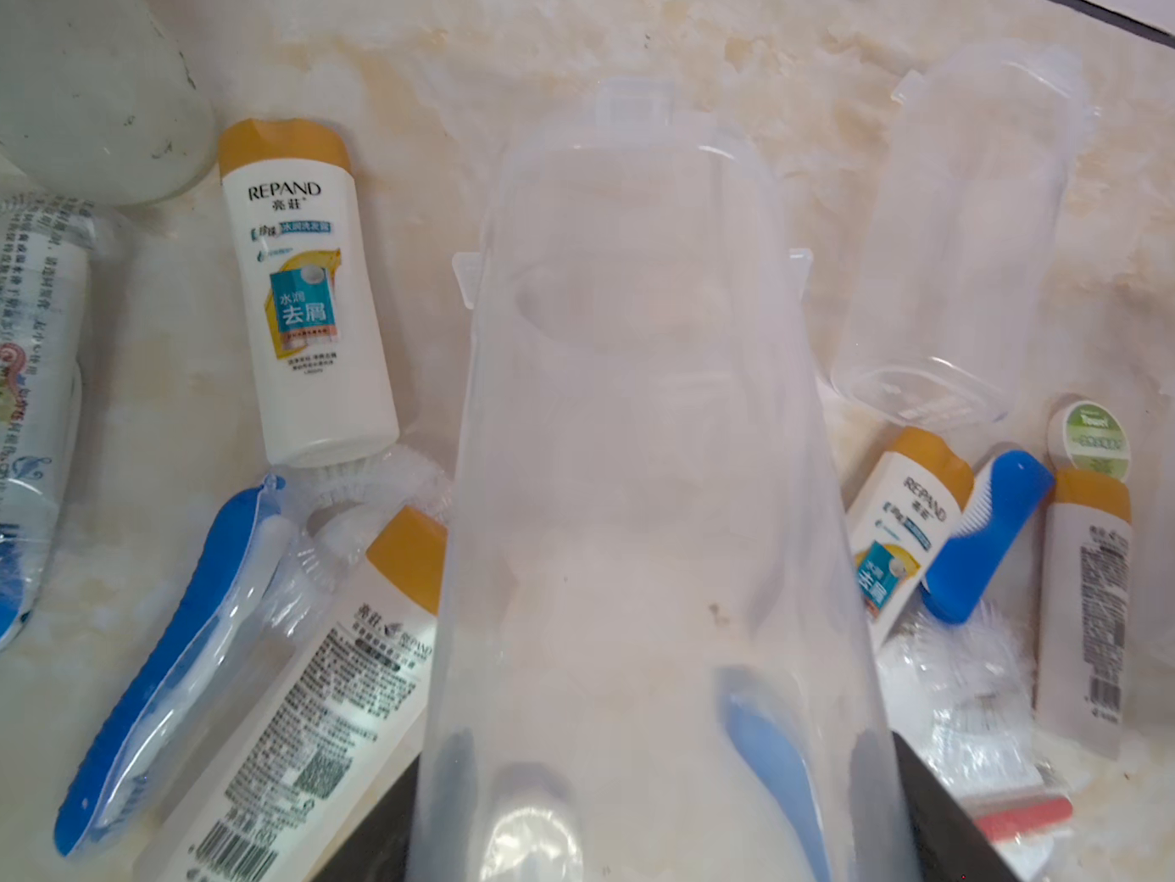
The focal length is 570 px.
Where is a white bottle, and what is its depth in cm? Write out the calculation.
Location: (329, 420)
Edge pixels: (279, 121), (336, 462)
Span in pixels = √((336 − 279)² + (462 − 121)²) = 346 px
Actual span ≈ 11.8 cm
Depth = focal length × actual span / span in pixels = 570 × 11.8 / 346 = 19.4 cm
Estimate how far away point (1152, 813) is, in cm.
27.0
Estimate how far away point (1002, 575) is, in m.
0.28
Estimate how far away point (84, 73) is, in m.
0.16
